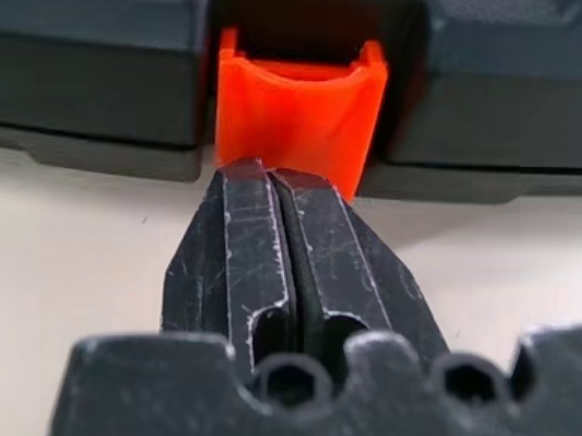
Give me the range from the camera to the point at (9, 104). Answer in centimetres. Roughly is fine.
10cm
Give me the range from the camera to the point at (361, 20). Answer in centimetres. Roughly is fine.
9cm
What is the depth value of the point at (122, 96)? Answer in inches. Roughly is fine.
4in
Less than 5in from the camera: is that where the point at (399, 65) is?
Yes
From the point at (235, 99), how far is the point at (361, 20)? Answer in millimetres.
24mm
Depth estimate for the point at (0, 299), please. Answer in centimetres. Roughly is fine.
13cm
